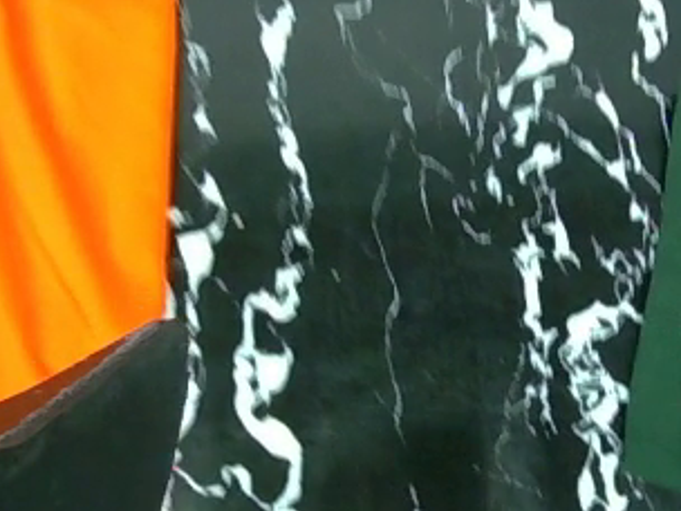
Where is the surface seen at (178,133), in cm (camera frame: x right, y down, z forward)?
(-7.3, -5.6, 40.7)

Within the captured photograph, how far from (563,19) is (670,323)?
0.153 metres

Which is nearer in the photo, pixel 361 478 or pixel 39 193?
pixel 361 478

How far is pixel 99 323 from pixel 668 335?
235 millimetres

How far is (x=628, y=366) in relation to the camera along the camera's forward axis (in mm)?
360

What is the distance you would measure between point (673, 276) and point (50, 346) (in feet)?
0.849

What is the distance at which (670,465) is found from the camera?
34.3 cm

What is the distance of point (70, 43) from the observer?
399 mm

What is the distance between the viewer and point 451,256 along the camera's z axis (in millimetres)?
380

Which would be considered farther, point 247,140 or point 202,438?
point 247,140

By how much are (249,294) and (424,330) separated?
0.076 m

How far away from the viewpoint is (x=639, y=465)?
347mm

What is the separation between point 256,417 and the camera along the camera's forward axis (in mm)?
369

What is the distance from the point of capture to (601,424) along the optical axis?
355 mm

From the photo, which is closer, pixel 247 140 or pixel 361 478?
pixel 361 478

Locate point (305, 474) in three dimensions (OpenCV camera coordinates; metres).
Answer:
(-0.013, 0.088, 0.362)

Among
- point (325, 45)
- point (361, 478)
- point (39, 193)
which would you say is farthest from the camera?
point (325, 45)

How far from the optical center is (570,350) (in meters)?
0.364

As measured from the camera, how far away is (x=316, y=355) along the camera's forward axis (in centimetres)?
37.4

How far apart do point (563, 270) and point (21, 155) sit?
236mm

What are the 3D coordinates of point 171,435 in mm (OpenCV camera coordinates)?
(-27, 29, 149)

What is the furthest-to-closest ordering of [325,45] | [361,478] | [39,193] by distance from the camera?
[325,45] → [39,193] → [361,478]

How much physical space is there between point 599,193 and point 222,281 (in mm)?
169
